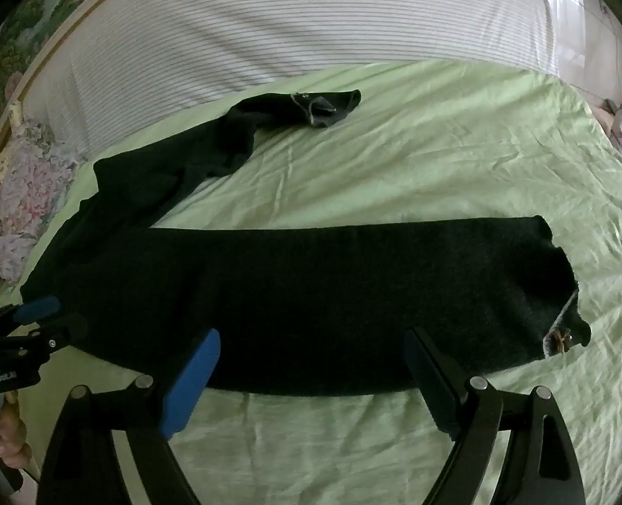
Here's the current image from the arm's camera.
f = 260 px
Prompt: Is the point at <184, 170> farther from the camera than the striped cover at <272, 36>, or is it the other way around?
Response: striped cover at <272, 36>

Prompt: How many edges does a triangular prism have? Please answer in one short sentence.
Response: A triangular prism has nine edges.

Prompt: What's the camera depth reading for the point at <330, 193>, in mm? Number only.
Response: 221

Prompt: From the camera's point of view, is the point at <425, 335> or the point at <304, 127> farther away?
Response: point at <304, 127>

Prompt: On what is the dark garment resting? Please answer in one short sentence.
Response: The dark garment is resting on a light green sheet.

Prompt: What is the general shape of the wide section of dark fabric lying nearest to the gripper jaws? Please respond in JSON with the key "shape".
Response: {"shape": "roughly rectangular"}

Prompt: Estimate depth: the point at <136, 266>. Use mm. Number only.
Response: 194

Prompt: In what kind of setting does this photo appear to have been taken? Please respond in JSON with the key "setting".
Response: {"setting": "on top of a bed"}

